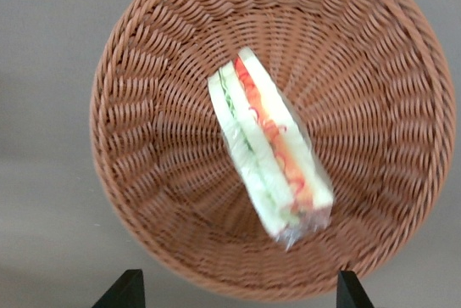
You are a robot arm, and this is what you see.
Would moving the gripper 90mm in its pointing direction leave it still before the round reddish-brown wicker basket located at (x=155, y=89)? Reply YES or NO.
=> YES
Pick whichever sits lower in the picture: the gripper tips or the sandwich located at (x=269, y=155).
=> the gripper tips
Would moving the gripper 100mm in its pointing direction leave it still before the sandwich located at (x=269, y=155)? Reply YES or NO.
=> NO
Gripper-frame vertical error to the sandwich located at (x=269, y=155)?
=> 52mm up
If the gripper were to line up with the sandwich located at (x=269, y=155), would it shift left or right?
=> right
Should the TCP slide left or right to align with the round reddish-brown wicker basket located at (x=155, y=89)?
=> left
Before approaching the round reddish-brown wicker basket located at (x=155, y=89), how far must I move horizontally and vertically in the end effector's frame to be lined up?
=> 88mm to the left, 101mm up
